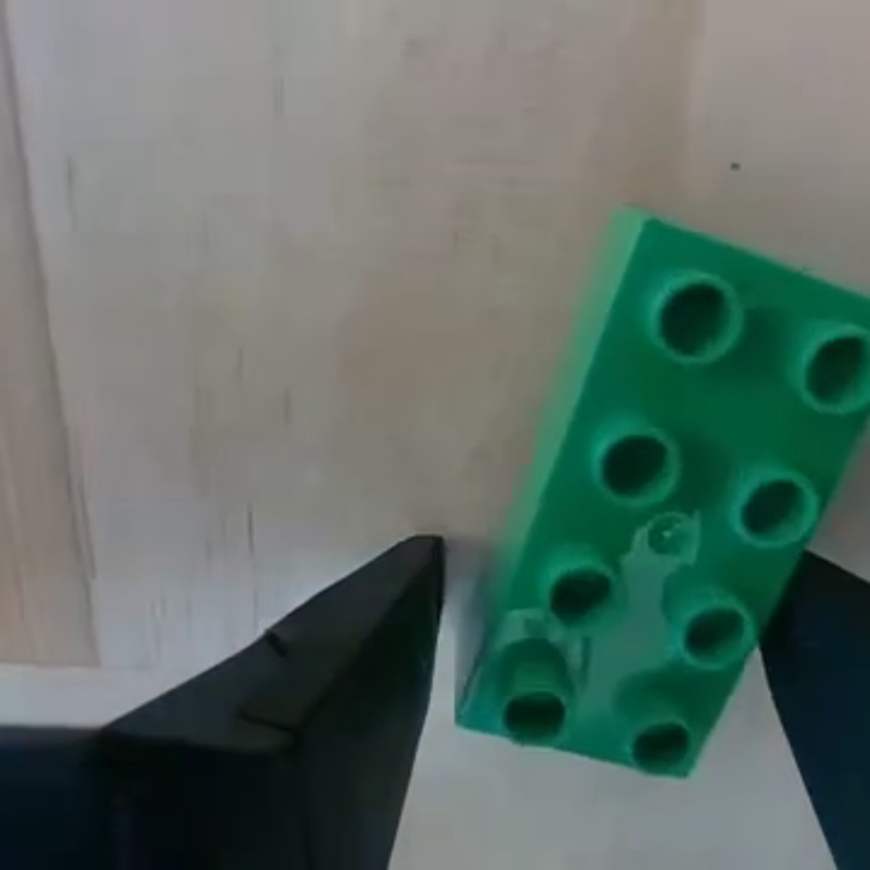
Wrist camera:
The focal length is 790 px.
The gap from the gripper tips to the green block seen at column 714, row 460 is around 3.5 centimeters.
